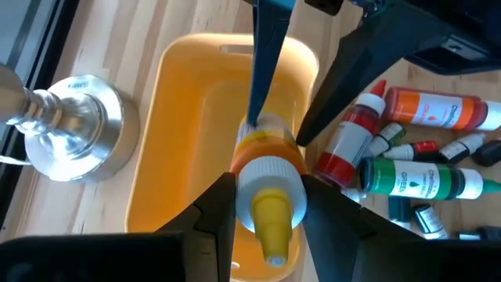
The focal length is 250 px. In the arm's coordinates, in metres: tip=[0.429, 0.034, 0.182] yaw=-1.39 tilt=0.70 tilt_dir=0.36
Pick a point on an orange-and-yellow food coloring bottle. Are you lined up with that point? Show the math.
Orange-and-yellow food coloring bottle: at (267, 169)
Where the gripper would land if lowered straight down: (275, 187)
Offset right in the picture ≈ -0.002 m
Offset up in the picture ≈ 0.004 m
Picture right, in the arm's axes = (cos(yaw), sin(yaw)) = (cos(-1.39), sin(-1.39)) = (0.180, -0.984)
Picture up, in the arm's axes = (-sin(yaw), cos(yaw)) = (0.984, 0.180)
Move = offset right × picture right + offset up × picture up = -0.002 × (0.180, -0.984) + 0.004 × (0.984, 0.180) = (0.004, 0.003) m
Goal = tip + move = (0.429, 0.034) + (0.004, 0.003) = (0.433, 0.037) m
Length of the move = √(0.004² + 0.003²) = 0.005 m
Lined up (within 0.02 m)? 0.005 < 0.02, so yes
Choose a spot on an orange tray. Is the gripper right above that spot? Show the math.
Orange tray: at (184, 134)
Where the gripper would land if lowered straight down: (275, 187)
Offset right in the picture ≈ -0.112 m
Offset up in the picture ≈ 0.088 m
Picture right, in the arm's axes = (cos(yaw), sin(yaw)) = (cos(-1.39), sin(-1.39)) = (0.180, -0.984)
Picture up, in the arm's axes = (-sin(yaw), cos(yaw)) = (0.984, 0.180)
Move = offset right × picture right + offset up × picture up = -0.112 × (0.180, -0.984) + 0.088 × (0.984, 0.180) = (0.066, 0.126) m
Goal = tip + move = (0.429, 0.034) + (0.066, 0.126) = (0.495, 0.160) m
Length of the move = √(0.066² + 0.126²) = 0.142 m
Lined up (within 0.02 m)? 0.142 ≥ 0.02, so no
